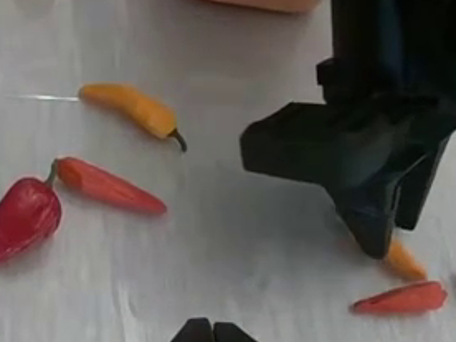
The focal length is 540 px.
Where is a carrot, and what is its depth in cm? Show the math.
Pixel: (418, 298)
Opposite edges: (354, 311), (445, 292)
Apparent size = √((445 - 354)² + (311 - 292)²) = 93 px
Actual size ≈ 5.2 cm
Distance from the camera = focal length · actual size / apparent size = 540 · 5.2 / 93 = 30.2 cm
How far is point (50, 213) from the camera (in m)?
0.234
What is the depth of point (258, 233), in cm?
28.8
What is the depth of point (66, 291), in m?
0.243
